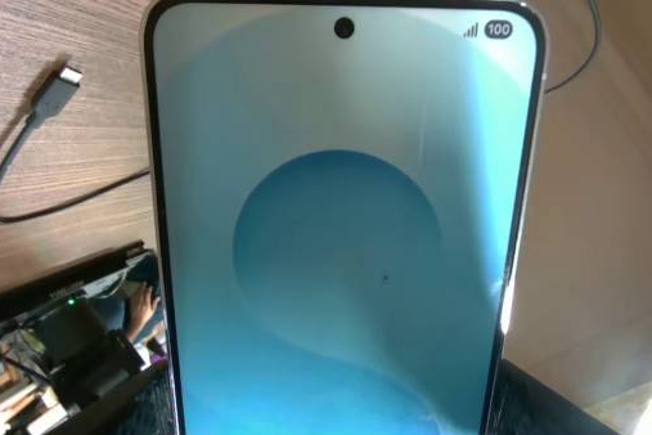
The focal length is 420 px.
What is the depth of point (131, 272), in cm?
58.8
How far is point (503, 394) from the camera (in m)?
0.086
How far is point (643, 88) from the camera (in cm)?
70.0
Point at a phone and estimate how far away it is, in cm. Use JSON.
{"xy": [342, 110], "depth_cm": 7.4}
